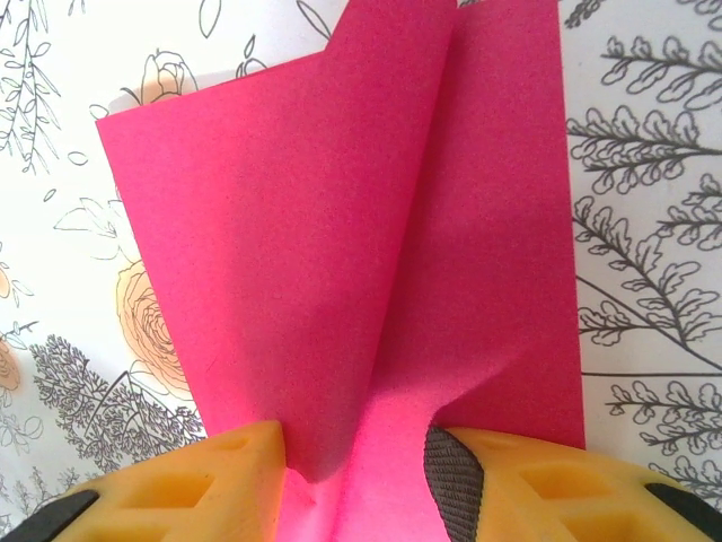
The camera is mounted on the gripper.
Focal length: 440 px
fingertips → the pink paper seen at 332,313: 29 mm.
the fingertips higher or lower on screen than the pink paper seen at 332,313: Lower.
